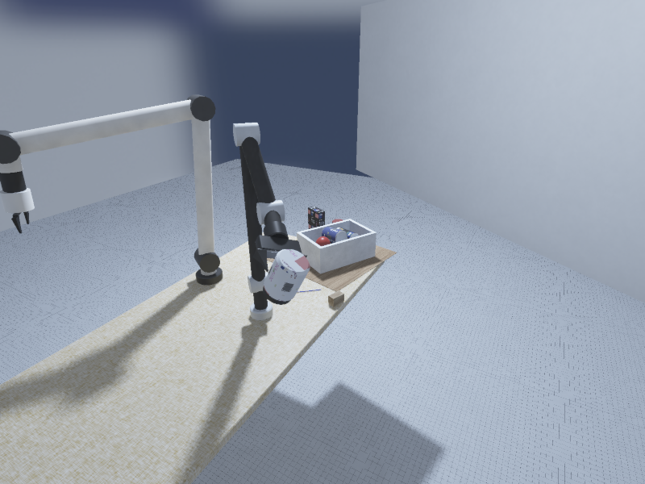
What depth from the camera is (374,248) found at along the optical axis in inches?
69.61

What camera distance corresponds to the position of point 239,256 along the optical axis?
1.806m

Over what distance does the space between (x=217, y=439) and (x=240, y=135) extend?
78.5 cm

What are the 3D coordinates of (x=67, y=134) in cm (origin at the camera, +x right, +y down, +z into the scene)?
(-76.9, -32.4, 116.1)

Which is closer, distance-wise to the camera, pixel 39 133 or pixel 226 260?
pixel 39 133

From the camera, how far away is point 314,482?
177.5 centimetres

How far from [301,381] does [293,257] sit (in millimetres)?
1660

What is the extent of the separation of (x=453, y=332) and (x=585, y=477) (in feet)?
3.594

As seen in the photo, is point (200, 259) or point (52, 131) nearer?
point (52, 131)

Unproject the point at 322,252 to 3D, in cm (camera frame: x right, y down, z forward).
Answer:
(-0.2, 4.2, 160.7)

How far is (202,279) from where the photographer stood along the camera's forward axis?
1558 millimetres

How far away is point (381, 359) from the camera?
2505 mm

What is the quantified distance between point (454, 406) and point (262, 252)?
1.760 meters

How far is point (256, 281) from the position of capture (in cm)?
130.1

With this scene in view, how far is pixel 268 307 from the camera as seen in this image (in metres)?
1.365

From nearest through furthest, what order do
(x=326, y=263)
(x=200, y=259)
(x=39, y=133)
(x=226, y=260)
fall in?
1. (x=39, y=133)
2. (x=200, y=259)
3. (x=326, y=263)
4. (x=226, y=260)

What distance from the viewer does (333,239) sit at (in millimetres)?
1705

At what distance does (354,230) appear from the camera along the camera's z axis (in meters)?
1.861

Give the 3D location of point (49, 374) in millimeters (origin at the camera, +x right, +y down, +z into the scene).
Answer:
(-798, 388, 1127)

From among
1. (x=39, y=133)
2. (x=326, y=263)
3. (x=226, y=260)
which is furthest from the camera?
(x=226, y=260)

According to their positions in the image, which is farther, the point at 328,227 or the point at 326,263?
the point at 328,227

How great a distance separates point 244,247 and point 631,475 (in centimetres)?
211.1

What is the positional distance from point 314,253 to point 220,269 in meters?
0.399
